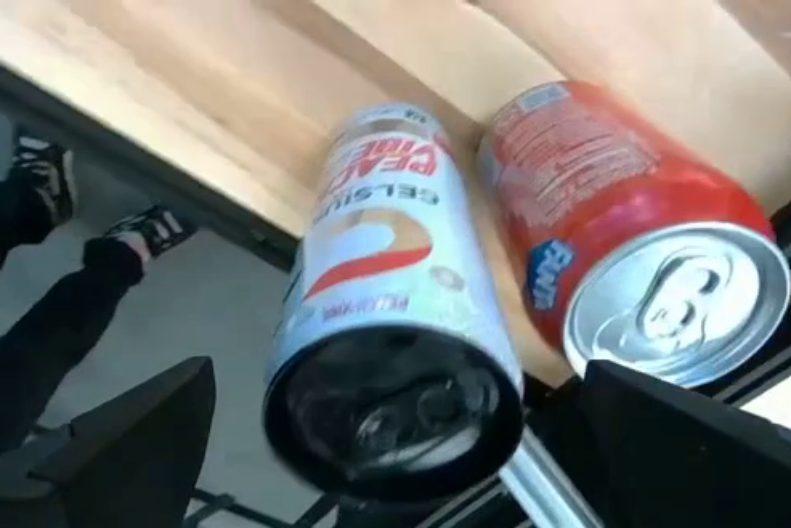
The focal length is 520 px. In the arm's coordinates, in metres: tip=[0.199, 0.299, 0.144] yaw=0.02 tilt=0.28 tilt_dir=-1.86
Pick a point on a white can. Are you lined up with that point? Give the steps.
White can: pixel (392, 321)
Spot straight below the gripper: (413, 374)
Error right in the picture ≈ -0.005 m
Error up in the picture ≈ 0.015 m
Picture right, in the arm's axes = (cos(yaw), sin(yaw)) = (cos(0.02), sin(0.02)) = (1.000, 0.020)
Picture up, in the arm's axes = (-sin(yaw), cos(yaw)) = (-0.020, 1.000)
Move = error right · picture right + error up · picture up = -0.005 · (1.000, 0.020) + 0.015 · (-0.020, 1.000) = (-0.005, 0.015) m
New position = tip + move = (0.199, 0.299) + (-0.005, 0.015) = (0.194, 0.314) m
Length of the move = √((-0.005)² + 0.015²) = 0.016 m
Lined up (within 0.02 m)? 0.016 < 0.02, so yes
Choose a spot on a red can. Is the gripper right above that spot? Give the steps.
Red can: pixel (628, 241)
Spot straight below the gripper: (413, 374)
Error right in the picture ≈ 0.050 m
Error up in the picture ≈ 0.015 m
Picture right, in the arm's axes = (cos(yaw), sin(yaw)) = (cos(0.02), sin(0.02)) = (1.000, 0.020)
Picture up, in the arm's axes = (-sin(yaw), cos(yaw)) = (-0.020, 1.000)
Move = error right · picture right + error up · picture up = 0.050 · (1.000, 0.020) + 0.015 · (-0.020, 1.000) = (0.050, 0.016) m
New position = tip + move = (0.199, 0.299) + (0.050, 0.016) = (0.249, 0.315) m
Length of the move = √(0.050² + 0.016²) = 0.052 m
Lined up (within 0.02 m)? 0.052 ≥ 0.02, so no
